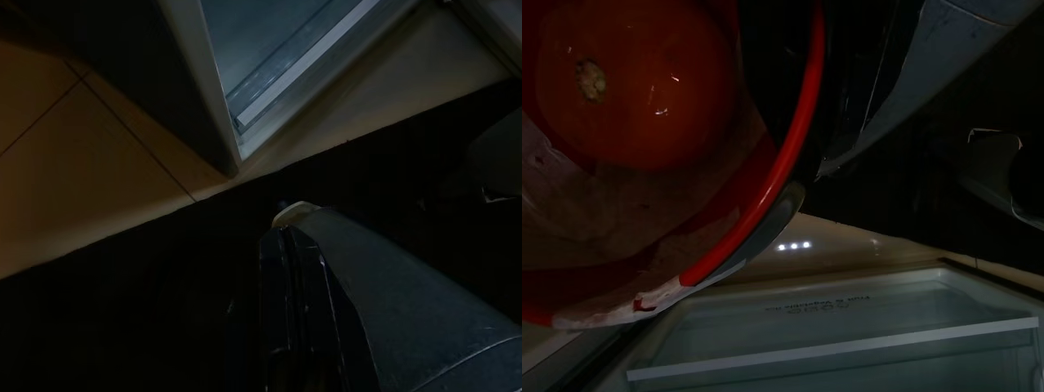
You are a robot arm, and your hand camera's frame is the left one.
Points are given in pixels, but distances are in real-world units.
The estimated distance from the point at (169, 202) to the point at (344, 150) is 34 centimeters.
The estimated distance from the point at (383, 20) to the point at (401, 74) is 13 centimeters.
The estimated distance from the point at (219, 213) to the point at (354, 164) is 26 centimeters.
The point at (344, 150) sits 64 centimeters from the camera.
